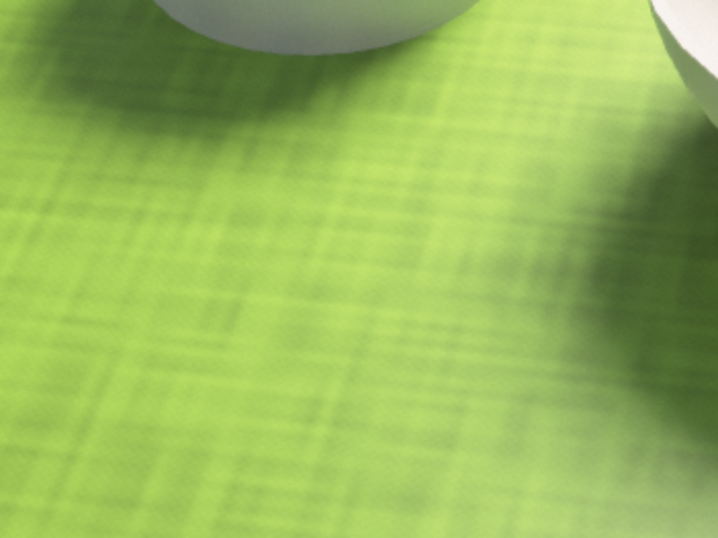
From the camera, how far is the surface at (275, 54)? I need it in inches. 27.0 inches
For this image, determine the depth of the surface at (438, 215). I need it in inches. 25.1 inches
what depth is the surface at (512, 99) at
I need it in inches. 26.3 inches
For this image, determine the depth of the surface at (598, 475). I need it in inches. 22.5 inches
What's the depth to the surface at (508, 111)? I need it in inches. 26.2 inches
